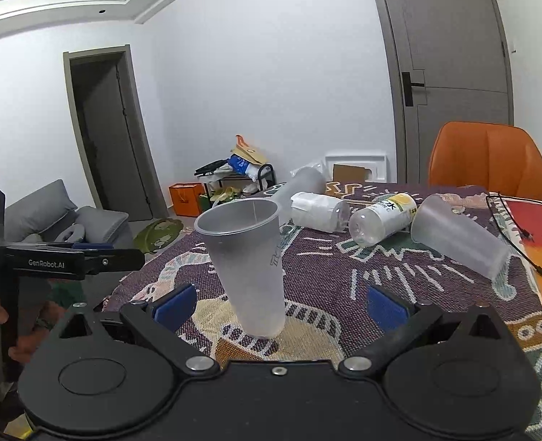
distance camera the spot at pixel x=446, y=331
In m, please. Reply in plain English.
Roughly 0.07 metres from the viewpoint.
Need to know if the spot at pixel x=283, y=13 is further from the camera than the yellow label. Reply YES or NO.
YES.
The frosted translucent cup near x=249, y=268 is how far from the camera? In m, please. Reply in plain English.
Around 0.23 metres.
